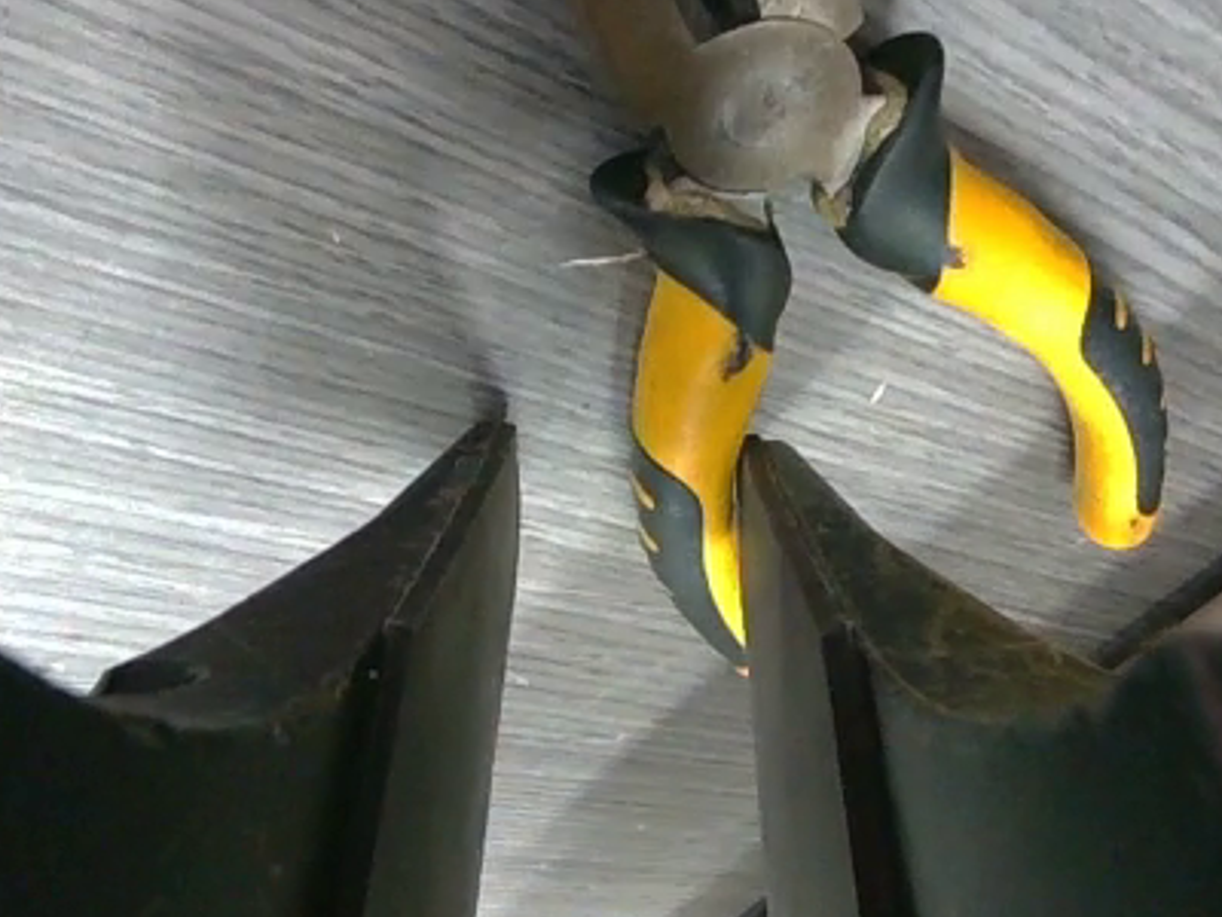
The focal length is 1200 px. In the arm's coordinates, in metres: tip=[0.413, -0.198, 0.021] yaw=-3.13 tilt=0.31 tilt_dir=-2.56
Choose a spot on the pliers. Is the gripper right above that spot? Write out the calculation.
Pliers: pixel (716, 4)
Where the gripper would land: (621, 453)
Offset right in the picture ~ 0.004 m
Offset up in the picture ~ 0.067 m
Picture right, in the arm's axes = (cos(yaw), sin(yaw)) = (cos(-3.13), sin(-3.13)) = (-1.000, -0.012)
Picture up, in the arm's axes = (-sin(yaw), cos(yaw)) = (0.012, -1.000)
Move = offset right * picture right + offset up * picture up = 0.004 * (-1.000, -0.012) + 0.067 * (0.012, -1.000) = (-0.003, -0.067) m
Target = tip + move = (0.413, -0.198) + (-0.003, -0.067) = (0.410, -0.265) m
Distance to move = sqrt((-0.003)**2 + (-0.067)**2) = 0.067 m
Lined up (within 0.02 m)? 0.067 >= 0.02, so no
